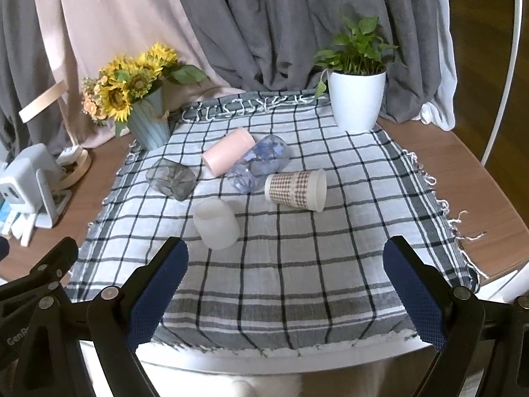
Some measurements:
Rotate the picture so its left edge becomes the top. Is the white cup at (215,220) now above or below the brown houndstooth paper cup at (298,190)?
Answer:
above
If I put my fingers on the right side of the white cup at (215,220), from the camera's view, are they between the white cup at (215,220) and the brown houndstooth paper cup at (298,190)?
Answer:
yes
